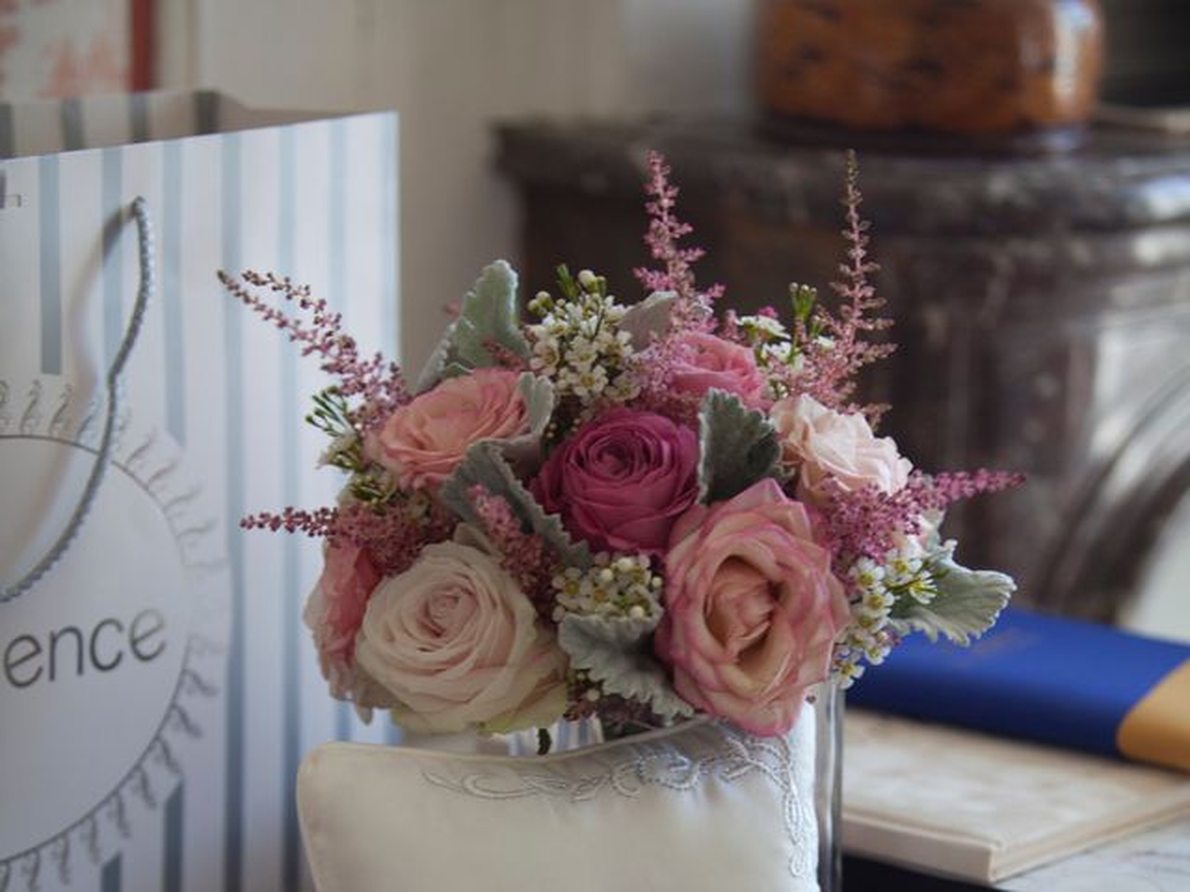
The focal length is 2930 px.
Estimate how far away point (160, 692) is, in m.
1.17
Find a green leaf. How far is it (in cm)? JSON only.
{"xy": [515, 497], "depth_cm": 103.7}
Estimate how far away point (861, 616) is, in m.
1.04
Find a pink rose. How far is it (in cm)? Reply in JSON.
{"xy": [750, 608], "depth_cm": 102.0}
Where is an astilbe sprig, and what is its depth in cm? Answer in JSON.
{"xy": [848, 326], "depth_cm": 107.4}
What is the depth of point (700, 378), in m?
1.06
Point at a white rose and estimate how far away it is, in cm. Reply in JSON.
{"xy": [462, 647], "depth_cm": 103.4}
